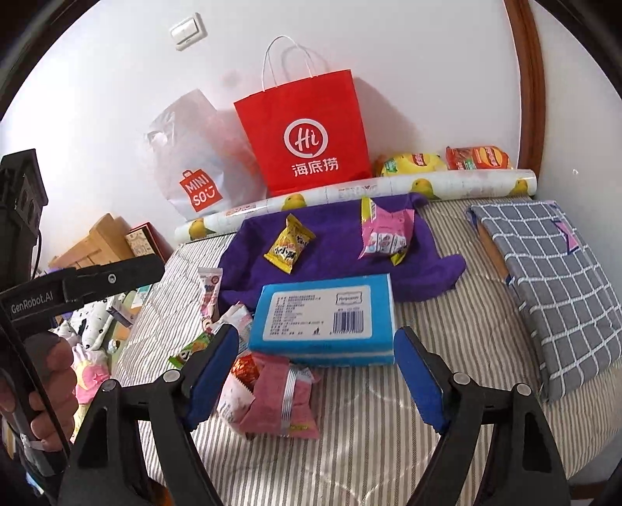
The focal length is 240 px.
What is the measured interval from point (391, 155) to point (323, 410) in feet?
1.740

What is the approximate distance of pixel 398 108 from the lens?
44.3 centimetres

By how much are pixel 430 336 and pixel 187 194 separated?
1.859 feet

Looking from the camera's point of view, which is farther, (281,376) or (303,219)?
(303,219)

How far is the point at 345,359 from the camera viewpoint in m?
0.240

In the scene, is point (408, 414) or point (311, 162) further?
point (311, 162)

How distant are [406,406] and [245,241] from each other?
0.371 m

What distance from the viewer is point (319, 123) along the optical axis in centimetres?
39.0

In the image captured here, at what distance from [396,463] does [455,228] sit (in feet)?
1.221

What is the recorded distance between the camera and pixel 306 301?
0.869ft

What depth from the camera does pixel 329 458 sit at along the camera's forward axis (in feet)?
0.607

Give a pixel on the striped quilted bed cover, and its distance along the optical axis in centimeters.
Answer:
(388,436), 18.9 centimeters

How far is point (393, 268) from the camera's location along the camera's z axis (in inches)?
13.29

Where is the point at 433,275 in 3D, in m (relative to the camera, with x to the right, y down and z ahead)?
(0.143, 0.013, 0.269)

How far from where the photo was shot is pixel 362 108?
45.5cm

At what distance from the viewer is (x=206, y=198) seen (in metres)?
0.496

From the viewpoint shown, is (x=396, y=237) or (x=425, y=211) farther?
(x=425, y=211)

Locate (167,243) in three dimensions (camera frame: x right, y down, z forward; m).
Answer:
(-0.590, -0.084, 0.823)
